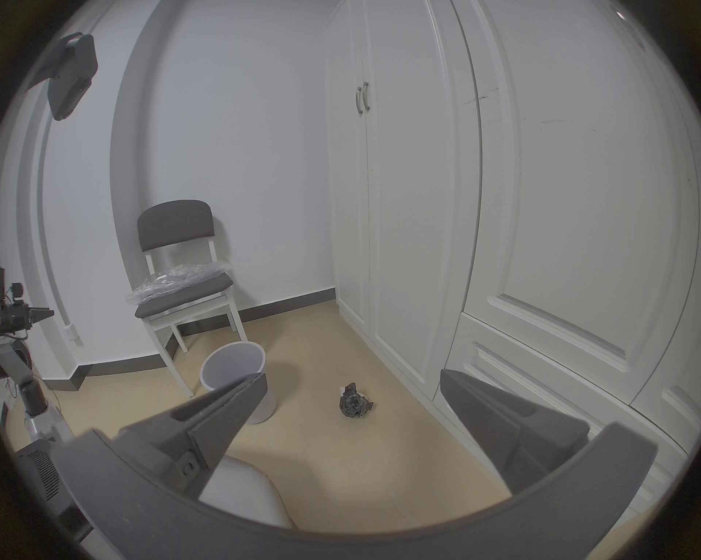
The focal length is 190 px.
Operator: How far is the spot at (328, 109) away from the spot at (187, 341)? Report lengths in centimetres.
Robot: 153.8 cm
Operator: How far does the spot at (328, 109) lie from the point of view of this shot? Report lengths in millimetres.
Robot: 722 mm
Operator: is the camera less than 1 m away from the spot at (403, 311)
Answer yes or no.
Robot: yes
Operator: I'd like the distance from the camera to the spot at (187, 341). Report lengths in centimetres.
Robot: 91.7 cm
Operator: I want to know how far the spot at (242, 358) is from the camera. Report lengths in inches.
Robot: 24.5 in
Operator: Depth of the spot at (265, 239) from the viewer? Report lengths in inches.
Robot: 41.7 in
